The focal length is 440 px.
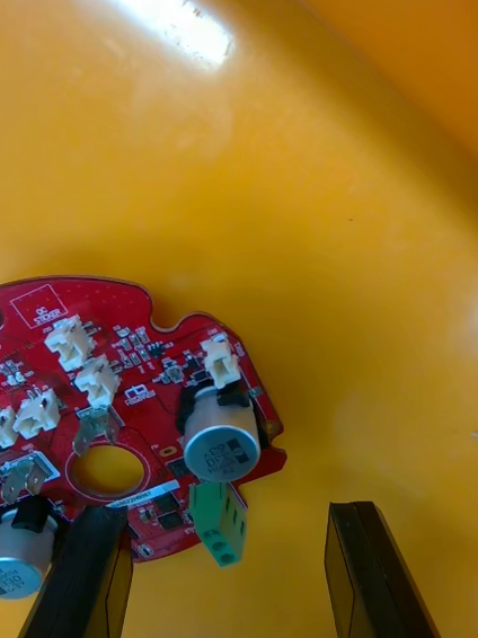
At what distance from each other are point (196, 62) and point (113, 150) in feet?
0.084

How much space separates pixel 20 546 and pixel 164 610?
0.202 feet

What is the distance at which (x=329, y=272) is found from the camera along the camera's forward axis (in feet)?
0.346

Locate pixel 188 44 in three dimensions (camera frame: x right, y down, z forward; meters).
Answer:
(-0.010, -0.057, 0.089)

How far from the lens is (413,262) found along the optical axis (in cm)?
10.5

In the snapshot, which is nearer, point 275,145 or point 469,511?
point 275,145

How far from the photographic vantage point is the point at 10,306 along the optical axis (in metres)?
0.090

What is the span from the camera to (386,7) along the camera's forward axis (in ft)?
0.290

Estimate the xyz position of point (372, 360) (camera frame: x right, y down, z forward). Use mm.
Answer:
(34, 10, 113)

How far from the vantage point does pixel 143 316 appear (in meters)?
0.094

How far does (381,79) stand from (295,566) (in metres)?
0.134

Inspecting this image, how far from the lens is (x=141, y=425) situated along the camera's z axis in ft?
0.352

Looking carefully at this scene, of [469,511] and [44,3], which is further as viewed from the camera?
[469,511]

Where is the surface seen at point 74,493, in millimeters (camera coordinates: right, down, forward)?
(-43, 46, 116)

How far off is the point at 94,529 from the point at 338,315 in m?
0.072

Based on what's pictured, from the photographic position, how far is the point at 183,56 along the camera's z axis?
90 mm

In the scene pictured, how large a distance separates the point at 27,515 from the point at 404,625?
3.41 inches

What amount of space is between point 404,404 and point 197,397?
0.056 meters

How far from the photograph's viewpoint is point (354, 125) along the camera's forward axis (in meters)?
0.095

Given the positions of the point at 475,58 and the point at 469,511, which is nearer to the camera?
the point at 475,58

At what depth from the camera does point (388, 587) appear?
0.256ft
